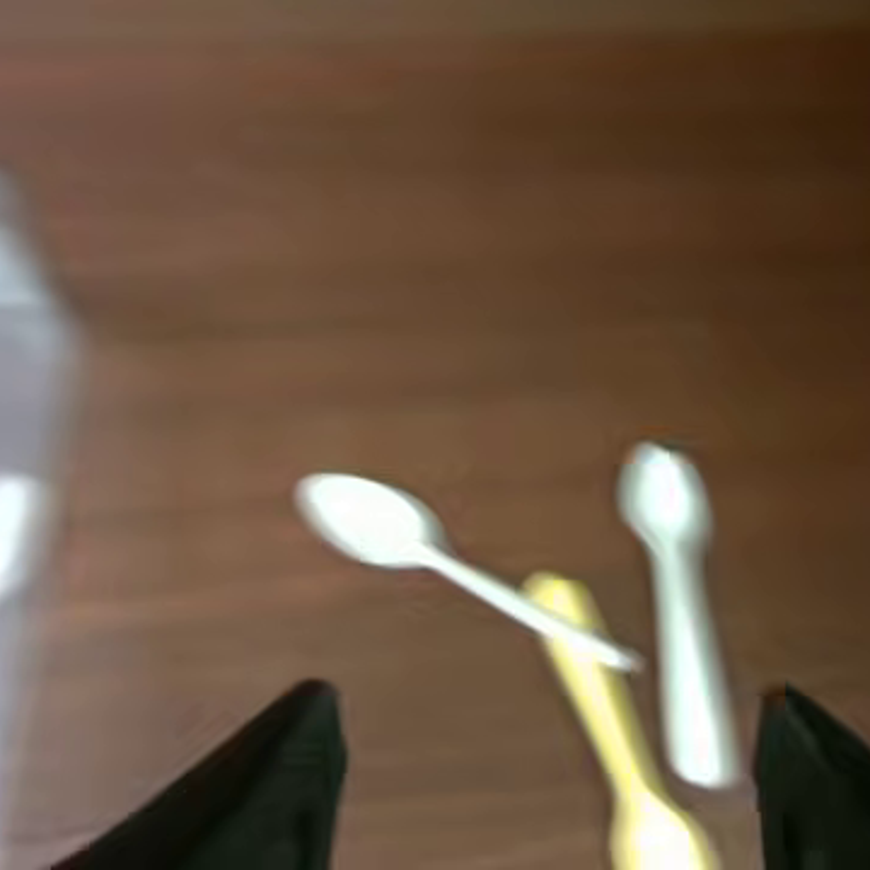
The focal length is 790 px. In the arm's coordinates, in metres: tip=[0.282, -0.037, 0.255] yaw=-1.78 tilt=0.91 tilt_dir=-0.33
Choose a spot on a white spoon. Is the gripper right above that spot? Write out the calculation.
White spoon: at (445, 554)
Going straight down, the gripper lands at: (456, 799)
Error right in the picture ≈ -0.011 m
Error up in the picture ≈ 0.108 m
Picture right, in the arm's axes = (cos(yaw), sin(yaw)) = (cos(-1.78), sin(-1.78)) = (-0.208, -0.978)
Picture up, in the arm's axes = (-sin(yaw), cos(yaw)) = (0.978, -0.208)
Move = error right × picture right + error up × picture up = -0.011 × (-0.208, -0.978) + 0.108 × (0.978, -0.208) = (0.108, -0.012) m
Goal = tip + move = (0.282, -0.037) + (0.108, -0.012) = (0.390, -0.049) m
Distance to move = √(0.108² + (-0.012)²) = 0.109 m
Lined up (within 0.02 m)? 0.109 ≥ 0.02, so no
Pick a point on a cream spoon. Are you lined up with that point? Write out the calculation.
Cream spoon: at (610, 723)
Going straight down, the gripper lands at: (456, 799)
Error right in the picture ≈ 0.067 m
Error up in the picture ≈ 0.032 m
Picture right, in the arm's axes = (cos(yaw), sin(yaw)) = (cos(-1.78), sin(-1.78)) = (-0.208, -0.978)
Picture up, in the arm's axes = (-sin(yaw), cos(yaw)) = (0.978, -0.208)
Move = error right × picture right + error up × picture up = 0.067 × (-0.208, -0.978) + 0.032 × (0.978, -0.208) = (0.017, -0.072) m
Goal = tip + move = (0.282, -0.037) + (0.017, -0.072) = (0.299, -0.109) m
Distance to move = √(0.017² + (-0.072)²) = 0.074 m
Lined up (within 0.02 m)? 0.074 ≥ 0.02, so no
